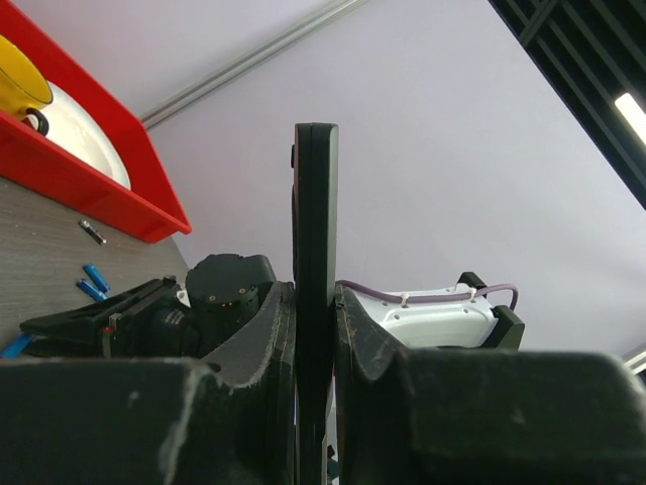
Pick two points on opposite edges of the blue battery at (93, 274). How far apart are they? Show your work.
Actual size ≈ 4.3 cm
Edges: (86, 264), (107, 291)
Size in the image = sqrt((107 - 86)^2 + (291 - 264)^2) = 34 px
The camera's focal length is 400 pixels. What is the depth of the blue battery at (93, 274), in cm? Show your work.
Depth = focal length * actual size / size in the image = 400 * 4.3 / 34 = 50.6 cm
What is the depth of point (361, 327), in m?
0.10
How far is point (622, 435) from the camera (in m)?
0.03
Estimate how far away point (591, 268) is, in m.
0.85
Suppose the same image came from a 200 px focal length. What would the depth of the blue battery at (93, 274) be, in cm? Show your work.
Depth = focal length * actual size / size in the image = 200 * 4.3 / 34 = 25.3 cm
